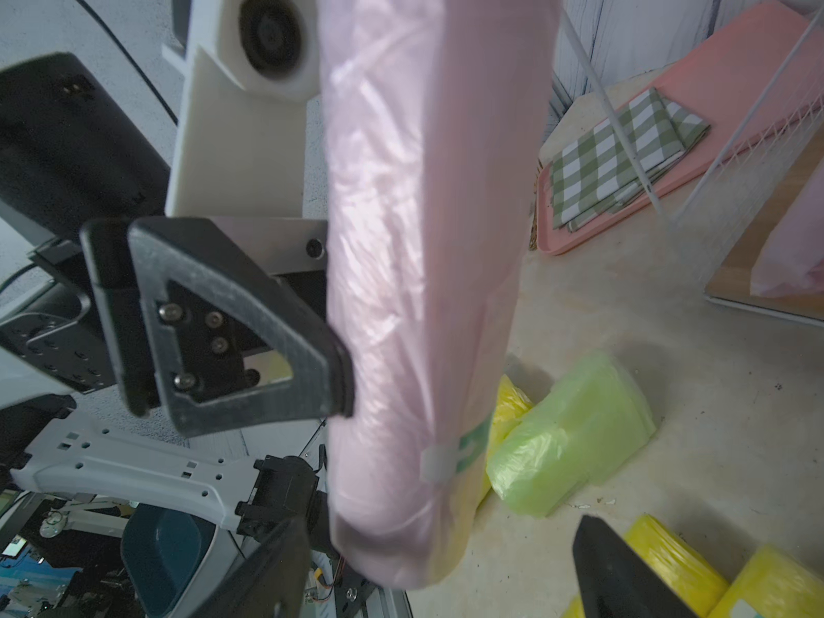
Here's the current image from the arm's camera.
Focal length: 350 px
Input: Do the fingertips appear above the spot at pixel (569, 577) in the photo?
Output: Yes.
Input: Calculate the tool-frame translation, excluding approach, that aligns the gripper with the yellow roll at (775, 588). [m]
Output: Move the gripper 0.142 m right and 0.072 m down.
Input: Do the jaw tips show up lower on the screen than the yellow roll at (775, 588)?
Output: No.
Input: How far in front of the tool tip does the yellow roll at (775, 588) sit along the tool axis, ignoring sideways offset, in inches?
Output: 1.0 in.
